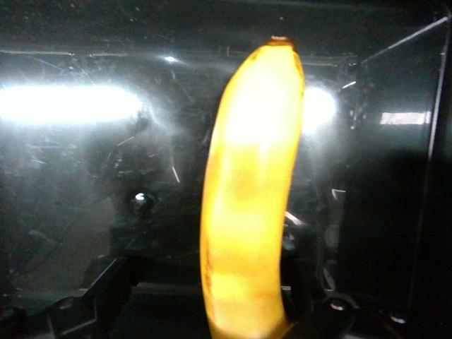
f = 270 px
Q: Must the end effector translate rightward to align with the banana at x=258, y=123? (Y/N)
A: Y
